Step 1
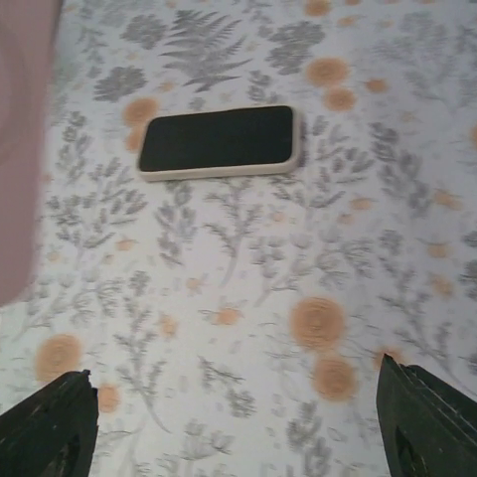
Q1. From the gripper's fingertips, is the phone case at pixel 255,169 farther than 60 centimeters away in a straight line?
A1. No

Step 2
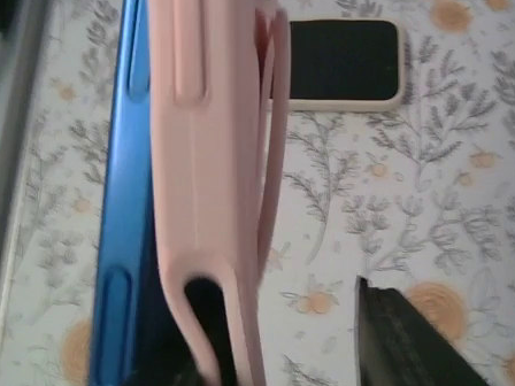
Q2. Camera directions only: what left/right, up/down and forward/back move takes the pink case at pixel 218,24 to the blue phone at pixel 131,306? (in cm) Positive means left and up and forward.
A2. (1.4, -3.6, 1.3)

